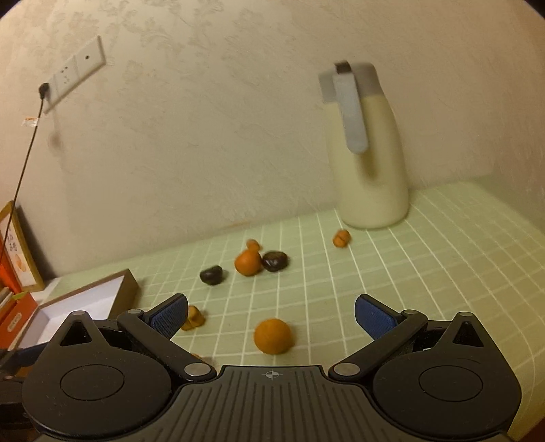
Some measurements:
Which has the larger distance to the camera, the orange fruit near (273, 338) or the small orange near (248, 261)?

The small orange

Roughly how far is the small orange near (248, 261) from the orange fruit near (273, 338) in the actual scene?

153 millimetres

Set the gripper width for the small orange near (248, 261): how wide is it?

40 millimetres

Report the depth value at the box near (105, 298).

442 millimetres

